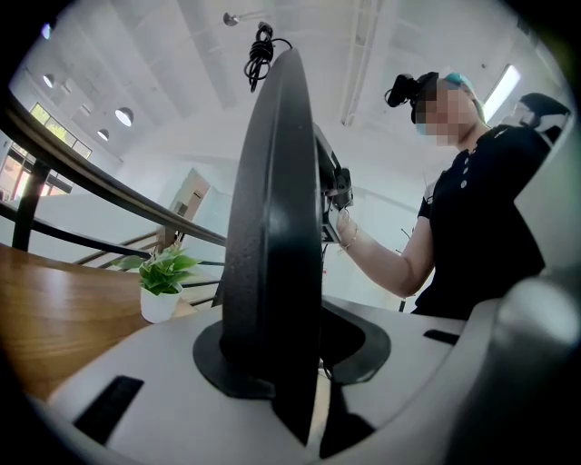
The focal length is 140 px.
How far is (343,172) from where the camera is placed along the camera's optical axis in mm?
208

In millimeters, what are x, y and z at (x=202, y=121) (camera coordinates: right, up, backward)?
(-1937, 2421, -2300)

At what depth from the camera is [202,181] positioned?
340.8 centimetres

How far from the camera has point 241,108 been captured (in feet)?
7.27

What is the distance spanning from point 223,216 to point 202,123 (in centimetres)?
246.8

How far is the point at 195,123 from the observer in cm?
231.5

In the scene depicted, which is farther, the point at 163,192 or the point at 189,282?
the point at 163,192

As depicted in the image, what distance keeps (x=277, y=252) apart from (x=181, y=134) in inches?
158.29

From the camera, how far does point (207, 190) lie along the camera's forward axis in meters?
3.66

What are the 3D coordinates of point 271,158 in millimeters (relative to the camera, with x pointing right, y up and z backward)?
(-8, 35, -63)

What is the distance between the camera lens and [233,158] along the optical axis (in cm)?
197.6

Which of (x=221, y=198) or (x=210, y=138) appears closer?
(x=210, y=138)

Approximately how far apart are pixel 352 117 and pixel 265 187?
108.32 inches

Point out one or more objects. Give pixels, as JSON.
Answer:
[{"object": "small potted plant", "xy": [163, 286]}]

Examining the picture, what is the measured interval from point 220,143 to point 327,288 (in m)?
3.30

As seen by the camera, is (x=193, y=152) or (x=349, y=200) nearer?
(x=349, y=200)

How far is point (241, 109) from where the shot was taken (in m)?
2.22

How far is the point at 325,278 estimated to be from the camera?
96.56 inches
